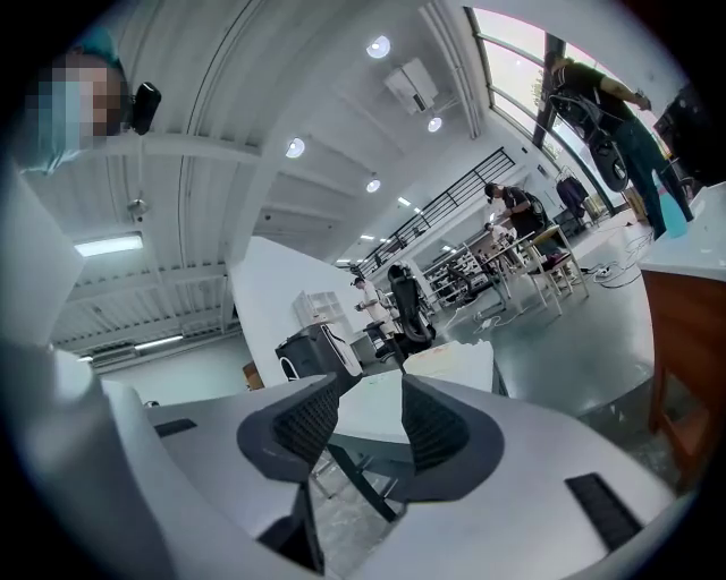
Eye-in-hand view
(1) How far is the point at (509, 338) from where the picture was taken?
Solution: approximately 1.31 m
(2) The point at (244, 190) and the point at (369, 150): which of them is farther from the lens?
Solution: the point at (369, 150)
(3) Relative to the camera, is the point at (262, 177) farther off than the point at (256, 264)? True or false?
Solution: false
